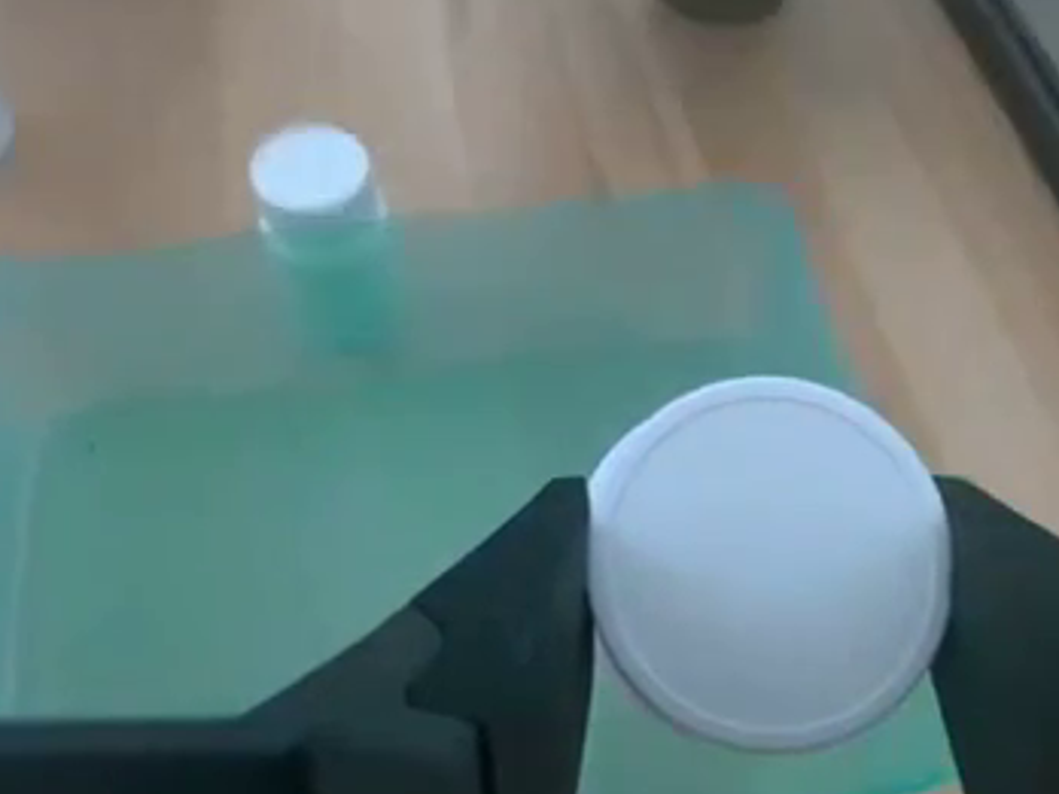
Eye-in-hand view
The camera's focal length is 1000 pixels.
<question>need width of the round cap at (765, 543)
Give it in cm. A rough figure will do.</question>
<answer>3</answer>
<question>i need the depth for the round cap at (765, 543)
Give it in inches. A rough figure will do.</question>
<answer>4</answer>
